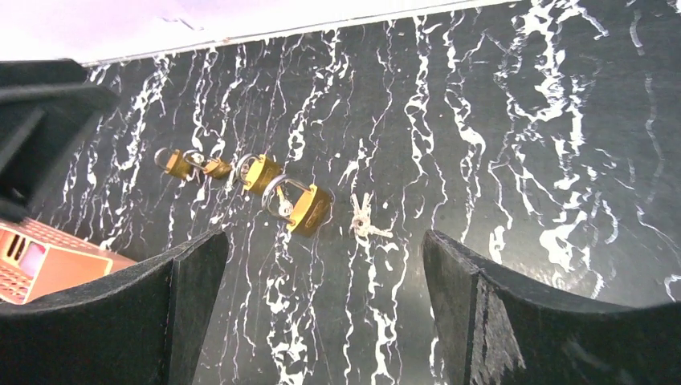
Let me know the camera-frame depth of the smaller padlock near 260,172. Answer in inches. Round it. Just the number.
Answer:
17
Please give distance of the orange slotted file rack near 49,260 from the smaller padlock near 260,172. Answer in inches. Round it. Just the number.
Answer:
12
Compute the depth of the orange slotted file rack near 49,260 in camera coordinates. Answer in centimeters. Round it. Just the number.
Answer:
44
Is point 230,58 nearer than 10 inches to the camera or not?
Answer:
No
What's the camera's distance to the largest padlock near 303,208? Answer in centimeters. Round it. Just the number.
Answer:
38
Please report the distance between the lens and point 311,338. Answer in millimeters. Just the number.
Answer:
387
